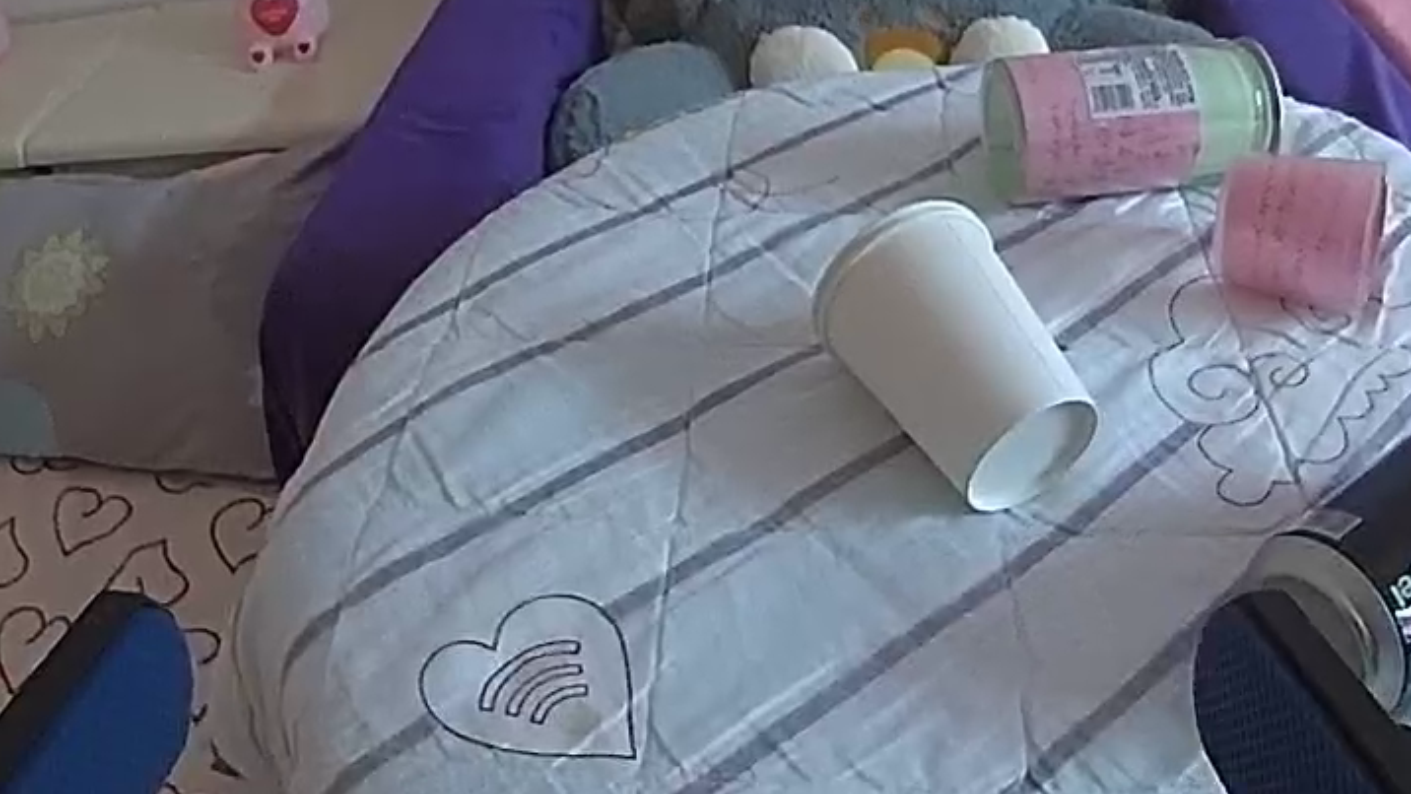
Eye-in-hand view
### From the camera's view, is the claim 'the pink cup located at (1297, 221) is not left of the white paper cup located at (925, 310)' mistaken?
no

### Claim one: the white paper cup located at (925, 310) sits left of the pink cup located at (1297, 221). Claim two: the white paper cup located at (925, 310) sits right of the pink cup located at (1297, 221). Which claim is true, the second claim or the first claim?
the first claim

